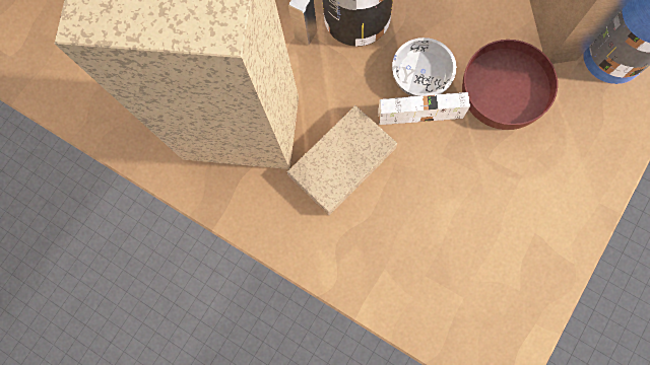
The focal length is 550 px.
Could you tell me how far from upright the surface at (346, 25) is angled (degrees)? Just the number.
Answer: 0
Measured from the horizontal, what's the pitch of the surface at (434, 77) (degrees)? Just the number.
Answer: 0
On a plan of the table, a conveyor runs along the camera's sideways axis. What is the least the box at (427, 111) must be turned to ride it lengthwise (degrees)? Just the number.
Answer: 4
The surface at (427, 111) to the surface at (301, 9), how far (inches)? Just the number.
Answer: 5.6
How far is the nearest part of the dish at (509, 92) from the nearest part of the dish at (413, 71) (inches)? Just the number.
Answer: 0.3
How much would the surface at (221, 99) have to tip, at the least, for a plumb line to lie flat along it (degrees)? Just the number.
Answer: 0
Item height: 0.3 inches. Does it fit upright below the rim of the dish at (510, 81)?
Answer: yes
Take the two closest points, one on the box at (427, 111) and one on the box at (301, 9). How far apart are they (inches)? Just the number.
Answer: 3.8
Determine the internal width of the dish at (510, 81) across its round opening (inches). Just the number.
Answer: 3.2
